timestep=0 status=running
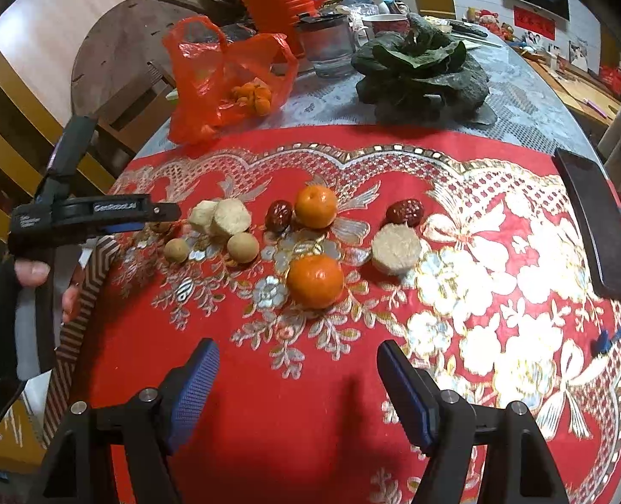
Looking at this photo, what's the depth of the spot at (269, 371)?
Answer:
The range from the camera to the spot at (269, 371) is 15.7 cm.
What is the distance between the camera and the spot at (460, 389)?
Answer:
From the viewpoint of this photo, the spot at (460, 389) is 11.8 cm away.
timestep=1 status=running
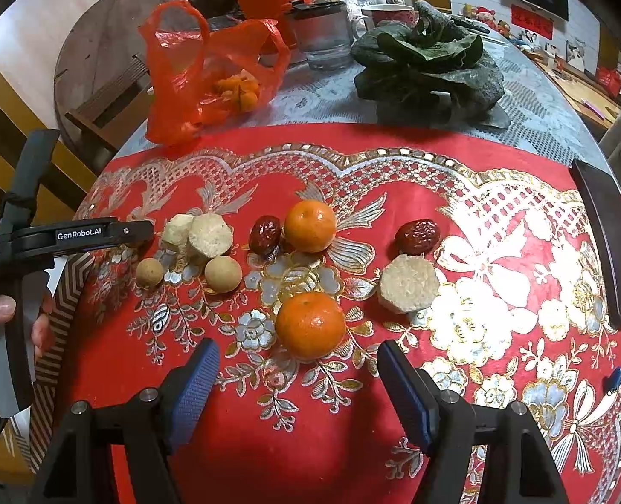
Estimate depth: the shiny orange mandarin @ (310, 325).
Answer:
The range from the camera to the shiny orange mandarin @ (310, 325) is 11.7 cm.
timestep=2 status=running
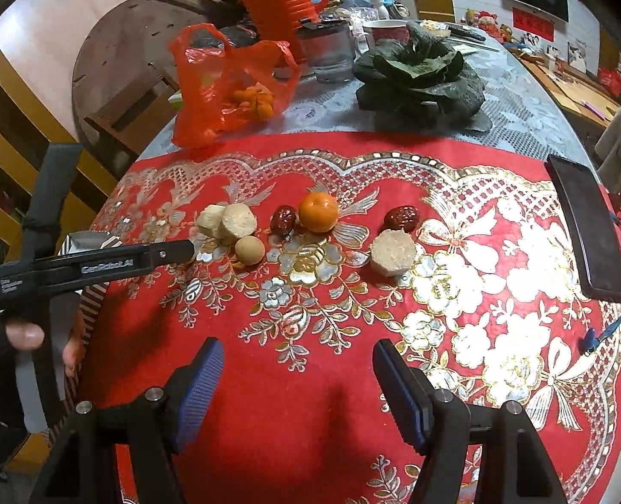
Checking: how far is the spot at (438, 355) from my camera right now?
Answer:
Measured from the camera, the spot at (438, 355) is 14.4 cm away.
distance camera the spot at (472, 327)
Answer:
The spot at (472, 327) sits 14.6 cm from the camera.
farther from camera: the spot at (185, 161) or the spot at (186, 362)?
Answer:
Between the spot at (185, 161) and the spot at (186, 362), the greater distance from the camera belongs to the spot at (185, 161).
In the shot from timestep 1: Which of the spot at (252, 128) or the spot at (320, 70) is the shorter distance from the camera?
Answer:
In the comparison between the spot at (252, 128) and the spot at (320, 70), the closer to the camera is the spot at (252, 128).
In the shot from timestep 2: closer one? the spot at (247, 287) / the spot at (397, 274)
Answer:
Between the spot at (247, 287) and the spot at (397, 274), the lens is nearest to the spot at (397, 274).
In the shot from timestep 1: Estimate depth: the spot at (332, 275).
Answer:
Looking through the camera, the spot at (332, 275) is about 15.9 cm away.
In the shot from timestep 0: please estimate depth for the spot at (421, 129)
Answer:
The distance from the camera to the spot at (421, 129) comes out to 23.6 cm.
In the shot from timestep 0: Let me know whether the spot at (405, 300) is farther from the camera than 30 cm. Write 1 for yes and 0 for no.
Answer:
0
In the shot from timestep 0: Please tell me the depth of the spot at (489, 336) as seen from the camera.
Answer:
The image puts the spot at (489, 336) at a depth of 12.8 cm.
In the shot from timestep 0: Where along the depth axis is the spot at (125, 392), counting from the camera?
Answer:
The estimated depth of the spot at (125, 392) from the camera is 17.4 cm.
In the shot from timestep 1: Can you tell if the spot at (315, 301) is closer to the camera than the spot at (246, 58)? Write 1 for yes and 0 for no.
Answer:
1
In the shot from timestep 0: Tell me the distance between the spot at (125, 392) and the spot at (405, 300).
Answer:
The segment joining the spot at (125, 392) and the spot at (405, 300) has a length of 25.5 cm.
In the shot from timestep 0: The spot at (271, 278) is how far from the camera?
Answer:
The camera is separated from the spot at (271, 278) by 19.3 cm.
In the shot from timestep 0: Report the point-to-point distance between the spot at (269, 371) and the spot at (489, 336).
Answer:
A straight line from the spot at (269, 371) to the spot at (489, 336) would be 14.3 cm long.
